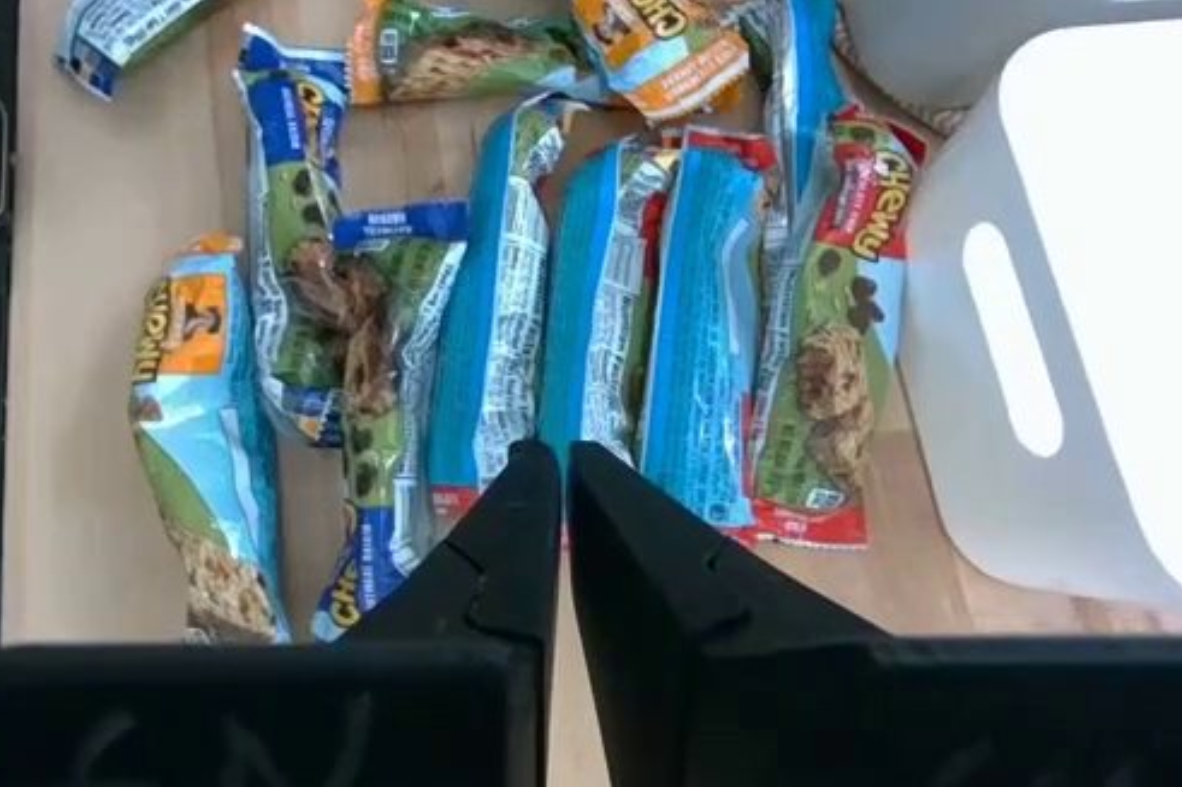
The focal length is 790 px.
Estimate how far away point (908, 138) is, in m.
0.23
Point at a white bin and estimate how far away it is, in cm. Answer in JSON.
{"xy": [1089, 354], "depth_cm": 16.5}
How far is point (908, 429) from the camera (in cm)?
23.9
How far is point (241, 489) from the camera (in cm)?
21.1
